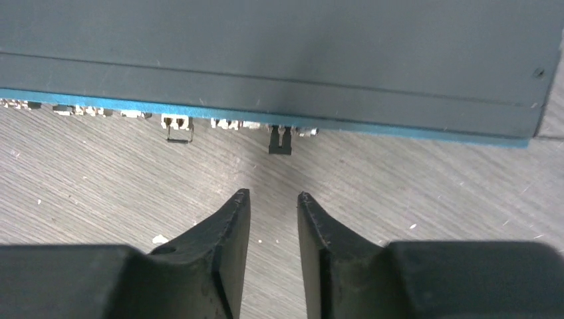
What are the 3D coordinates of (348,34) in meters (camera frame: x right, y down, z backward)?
(0.031, -0.057, -0.126)

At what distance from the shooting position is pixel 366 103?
0.133 meters

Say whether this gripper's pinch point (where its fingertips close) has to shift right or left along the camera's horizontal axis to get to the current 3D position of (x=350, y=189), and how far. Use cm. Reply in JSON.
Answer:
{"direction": "right", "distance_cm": 5.0}

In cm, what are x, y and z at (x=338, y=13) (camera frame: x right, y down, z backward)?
(2.6, -6.5, -12.5)

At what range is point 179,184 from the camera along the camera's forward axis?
18.6 centimetres

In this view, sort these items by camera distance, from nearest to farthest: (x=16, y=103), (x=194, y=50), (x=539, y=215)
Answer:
(x=194, y=50)
(x=16, y=103)
(x=539, y=215)

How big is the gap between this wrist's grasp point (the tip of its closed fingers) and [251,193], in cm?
4.1

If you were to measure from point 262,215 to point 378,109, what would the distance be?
10.0cm

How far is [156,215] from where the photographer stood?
0.191 m

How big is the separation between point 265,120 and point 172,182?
87 millimetres

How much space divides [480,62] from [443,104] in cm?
2.4

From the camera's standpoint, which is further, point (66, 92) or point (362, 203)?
point (362, 203)

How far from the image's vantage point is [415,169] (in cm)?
18.4

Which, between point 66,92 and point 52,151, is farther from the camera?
point 52,151

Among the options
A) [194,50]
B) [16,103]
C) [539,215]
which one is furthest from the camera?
[539,215]

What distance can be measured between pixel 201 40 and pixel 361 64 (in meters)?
0.072

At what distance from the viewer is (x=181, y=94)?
132mm

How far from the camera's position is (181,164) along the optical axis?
184 mm

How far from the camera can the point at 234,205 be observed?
11.9cm

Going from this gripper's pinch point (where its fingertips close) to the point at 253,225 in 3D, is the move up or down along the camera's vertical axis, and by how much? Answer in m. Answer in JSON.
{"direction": "down", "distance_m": 0.024}

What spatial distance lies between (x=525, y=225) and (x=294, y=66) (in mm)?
191

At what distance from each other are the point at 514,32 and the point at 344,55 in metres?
0.076

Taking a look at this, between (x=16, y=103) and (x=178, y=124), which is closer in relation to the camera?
(x=178, y=124)

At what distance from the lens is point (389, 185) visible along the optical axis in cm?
18.6

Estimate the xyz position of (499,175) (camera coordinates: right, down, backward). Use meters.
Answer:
(0.143, 0.008, -0.184)

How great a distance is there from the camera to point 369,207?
0.189 meters

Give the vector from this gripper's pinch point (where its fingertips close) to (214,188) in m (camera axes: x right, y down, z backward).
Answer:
(-0.039, -0.002, -0.037)
